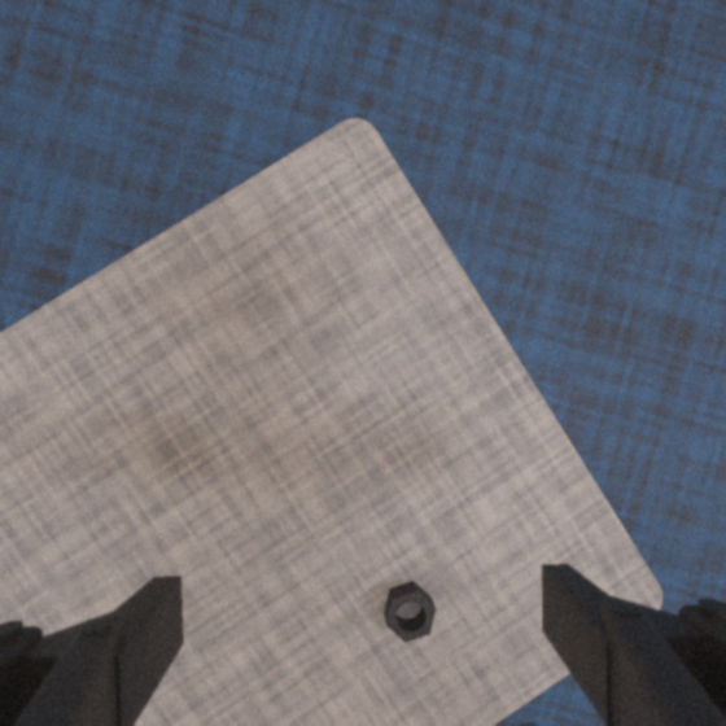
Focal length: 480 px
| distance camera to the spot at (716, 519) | 0.219 metres |
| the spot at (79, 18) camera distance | 0.200 metres |
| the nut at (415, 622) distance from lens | 0.207 metres |
